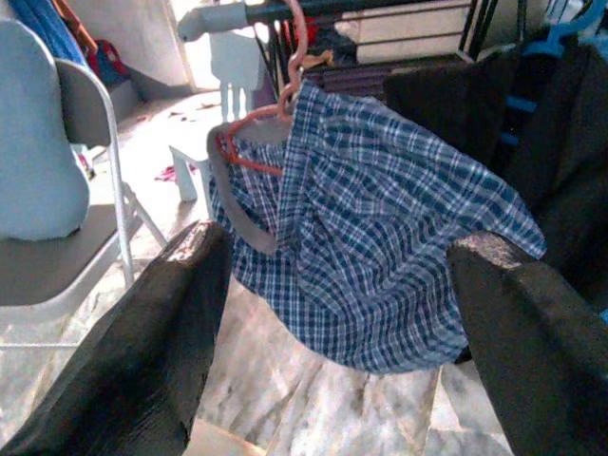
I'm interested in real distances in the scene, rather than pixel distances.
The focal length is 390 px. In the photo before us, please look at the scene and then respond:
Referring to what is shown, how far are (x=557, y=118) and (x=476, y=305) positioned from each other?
345mm

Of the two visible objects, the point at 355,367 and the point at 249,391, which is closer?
the point at 355,367

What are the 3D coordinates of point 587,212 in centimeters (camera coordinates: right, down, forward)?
(25.9, -1.0, 35.3)

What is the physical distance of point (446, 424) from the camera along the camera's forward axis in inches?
32.95

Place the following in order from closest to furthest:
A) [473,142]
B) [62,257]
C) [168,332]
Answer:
[168,332]
[473,142]
[62,257]

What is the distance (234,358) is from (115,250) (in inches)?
16.44

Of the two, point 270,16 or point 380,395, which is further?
point 380,395

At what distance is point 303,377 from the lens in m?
0.962

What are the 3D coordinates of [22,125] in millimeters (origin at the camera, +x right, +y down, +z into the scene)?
(-570, -197, 783)

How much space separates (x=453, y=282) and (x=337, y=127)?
270 mm

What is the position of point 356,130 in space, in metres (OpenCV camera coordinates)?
(0.047, -0.082, 0.343)

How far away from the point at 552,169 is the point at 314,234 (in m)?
0.249

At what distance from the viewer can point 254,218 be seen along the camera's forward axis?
529mm

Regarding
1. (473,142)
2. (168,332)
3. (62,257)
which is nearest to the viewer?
(168,332)

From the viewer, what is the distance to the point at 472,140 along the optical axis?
41.2 cm

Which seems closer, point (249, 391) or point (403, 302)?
point (403, 302)

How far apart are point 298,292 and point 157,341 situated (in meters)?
0.497

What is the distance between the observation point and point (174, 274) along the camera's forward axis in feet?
0.229

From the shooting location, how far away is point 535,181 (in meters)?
0.375

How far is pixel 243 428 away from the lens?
2.890 feet

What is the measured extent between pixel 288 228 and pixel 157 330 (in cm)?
39.3

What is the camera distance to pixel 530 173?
1.232ft

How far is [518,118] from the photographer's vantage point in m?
0.388
